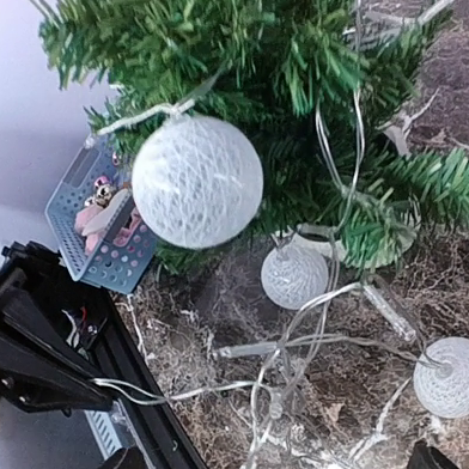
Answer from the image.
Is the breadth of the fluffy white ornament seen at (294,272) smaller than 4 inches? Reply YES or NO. YES
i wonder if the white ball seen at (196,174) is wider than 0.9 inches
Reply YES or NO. YES
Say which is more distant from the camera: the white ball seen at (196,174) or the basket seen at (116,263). The basket
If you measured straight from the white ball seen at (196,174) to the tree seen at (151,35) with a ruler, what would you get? 2.2 inches
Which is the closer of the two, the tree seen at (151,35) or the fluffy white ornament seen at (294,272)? The tree
